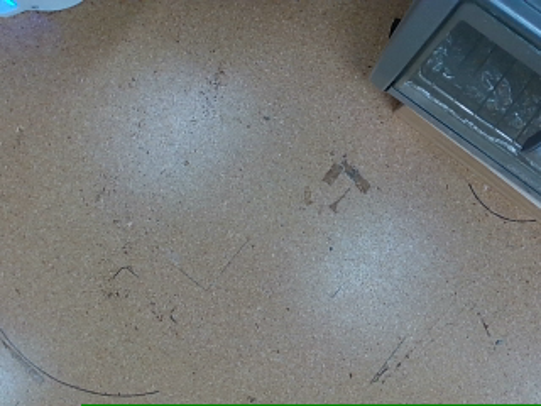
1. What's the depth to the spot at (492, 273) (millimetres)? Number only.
529
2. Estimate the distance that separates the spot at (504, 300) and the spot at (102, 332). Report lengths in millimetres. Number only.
421
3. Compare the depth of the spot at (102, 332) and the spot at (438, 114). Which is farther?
spot at (102, 332)
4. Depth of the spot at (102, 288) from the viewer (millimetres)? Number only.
552
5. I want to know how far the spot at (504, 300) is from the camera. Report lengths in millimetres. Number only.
531
